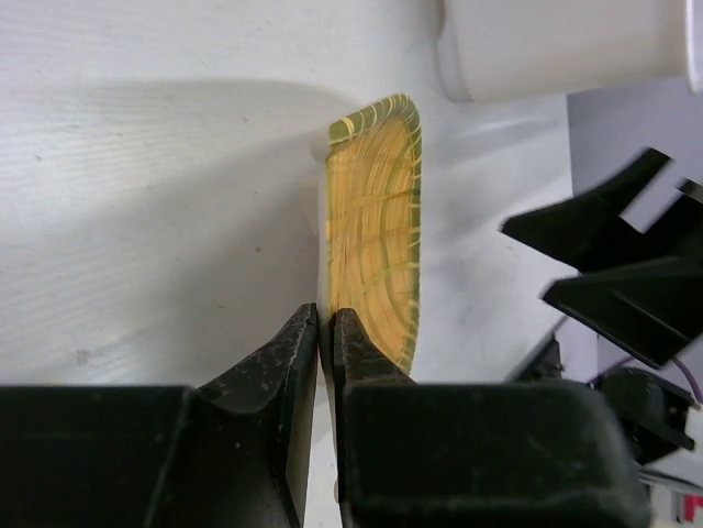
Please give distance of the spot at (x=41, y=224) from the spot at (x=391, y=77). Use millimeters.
245 millimeters

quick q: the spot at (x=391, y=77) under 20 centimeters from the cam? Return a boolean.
False

